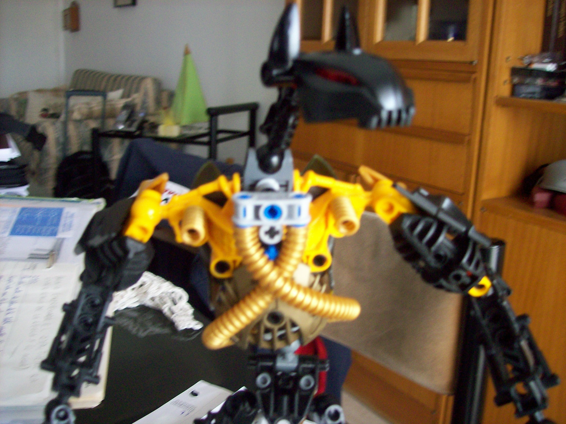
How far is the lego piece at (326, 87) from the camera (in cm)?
20.3
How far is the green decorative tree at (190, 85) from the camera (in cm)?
255.7
